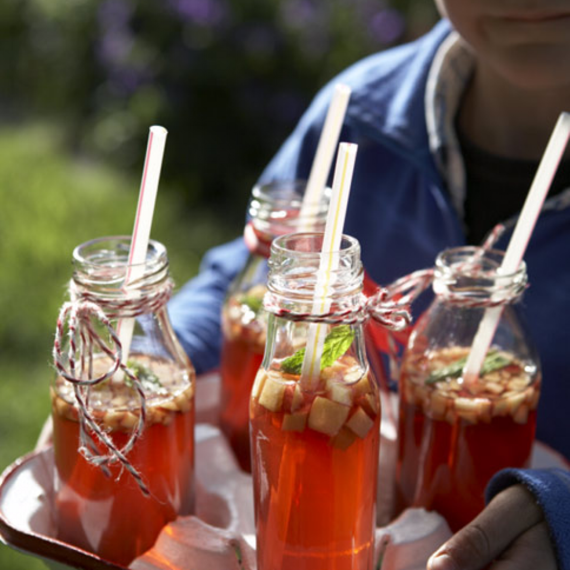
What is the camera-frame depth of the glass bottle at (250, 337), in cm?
77.4
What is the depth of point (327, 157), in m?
0.74
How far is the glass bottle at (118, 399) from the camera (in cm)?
68.7
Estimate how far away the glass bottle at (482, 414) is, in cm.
71.0
